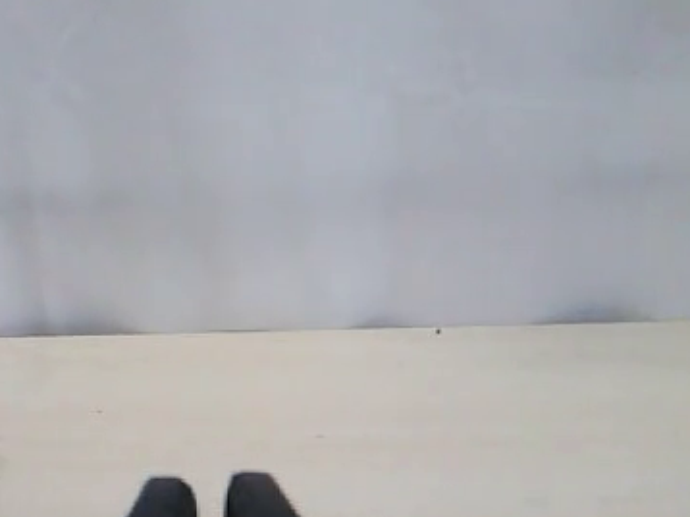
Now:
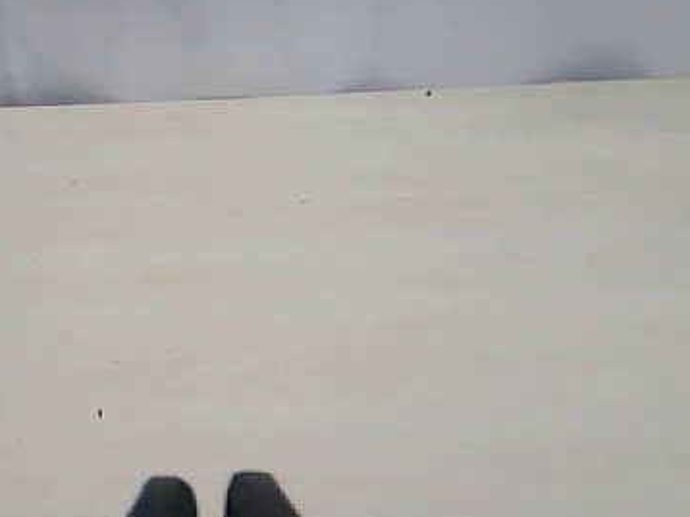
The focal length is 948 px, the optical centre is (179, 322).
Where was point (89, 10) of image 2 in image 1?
[120, 250]
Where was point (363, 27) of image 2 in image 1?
[375, 270]
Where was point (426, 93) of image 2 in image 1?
[436, 331]
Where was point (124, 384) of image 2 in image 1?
out of view
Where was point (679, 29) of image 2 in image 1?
[674, 277]
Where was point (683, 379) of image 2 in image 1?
out of view
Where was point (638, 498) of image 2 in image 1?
out of view
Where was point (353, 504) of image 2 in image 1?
out of view
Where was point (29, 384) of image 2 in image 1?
out of view
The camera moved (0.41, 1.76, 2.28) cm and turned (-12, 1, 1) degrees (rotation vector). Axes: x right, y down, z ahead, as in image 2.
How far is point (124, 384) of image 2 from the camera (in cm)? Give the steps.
Same point in image 1: out of view, so can't triangulate
Estimated depth ~ 42.7 cm
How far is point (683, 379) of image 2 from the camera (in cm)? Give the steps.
Same point in image 1: out of view, so can't triangulate
Estimated depth ~ 41.1 cm
